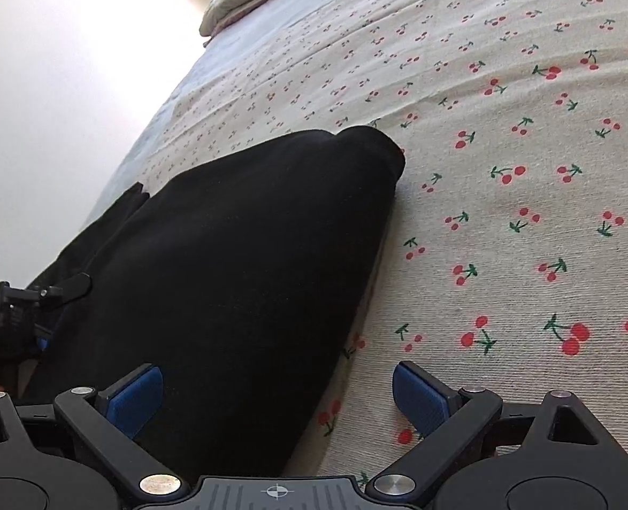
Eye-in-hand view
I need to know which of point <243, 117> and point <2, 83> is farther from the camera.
Farther: point <2, 83>
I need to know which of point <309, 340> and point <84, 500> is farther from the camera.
Farther: point <309, 340>
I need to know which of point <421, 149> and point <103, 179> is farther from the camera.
Farther: point <103, 179>
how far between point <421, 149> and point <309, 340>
Approximately 134 millimetres.
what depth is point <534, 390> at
I'd say 117 millimetres.
